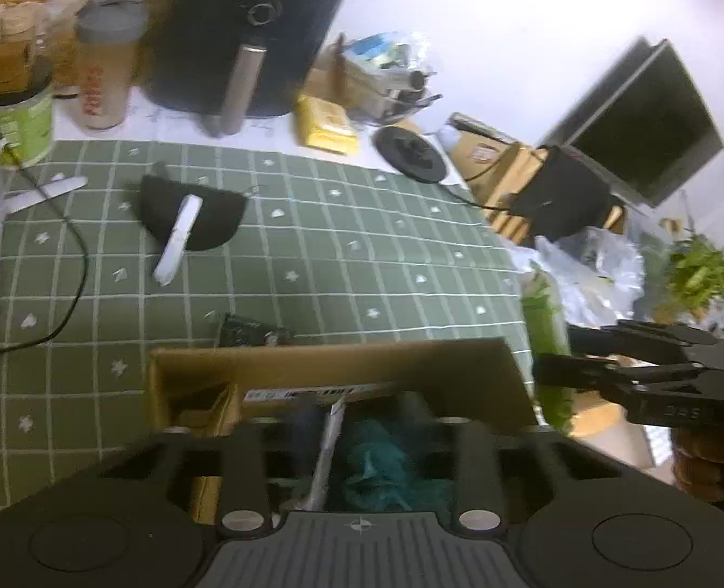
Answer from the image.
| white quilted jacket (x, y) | no white quilted jacket in view |
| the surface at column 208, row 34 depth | 42 cm |
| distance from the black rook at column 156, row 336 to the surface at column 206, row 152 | can't see any black rook |
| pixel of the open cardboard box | column 341, row 366 |
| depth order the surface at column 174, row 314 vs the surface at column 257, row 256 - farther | the surface at column 257, row 256 |
